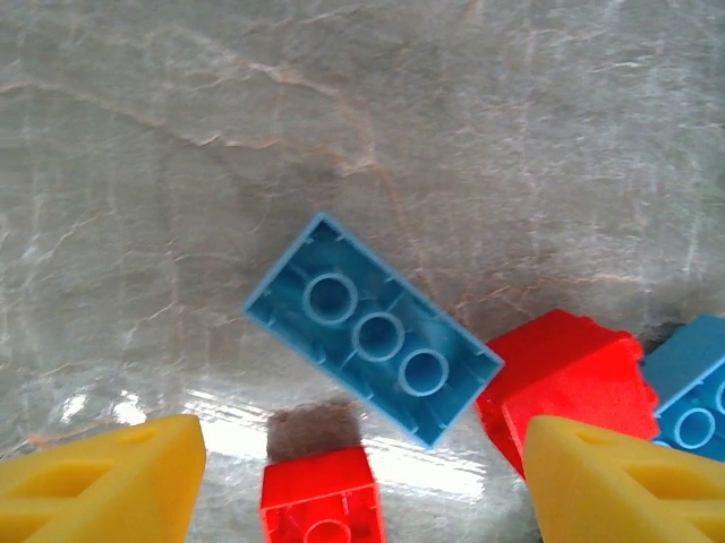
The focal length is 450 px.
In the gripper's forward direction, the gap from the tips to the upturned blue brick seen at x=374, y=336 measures 3.1 cm.
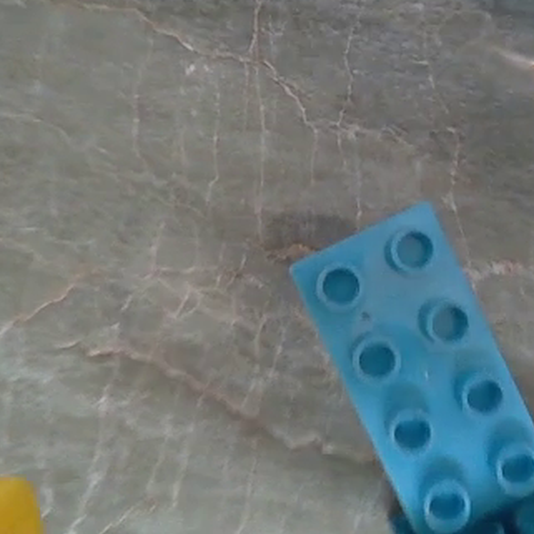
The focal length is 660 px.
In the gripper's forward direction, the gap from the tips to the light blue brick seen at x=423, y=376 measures 4.0 cm.
